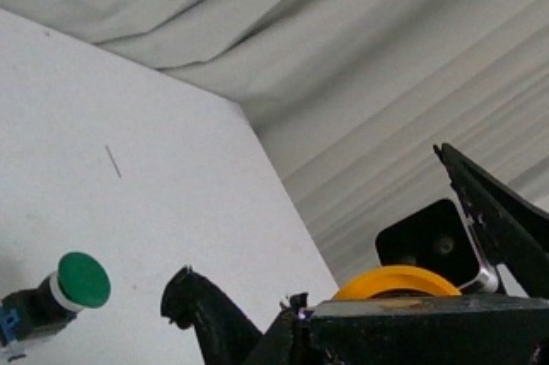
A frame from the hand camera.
**Question:** is a 2 cm opening between the fingers wide enough for the green button @ (82, 278)? Return a boolean.
**Answer:** False

**Question:** right or left: to end up in the horizontal centre of the frame, which way does the green button @ (82, 278) move?
**Answer:** Right

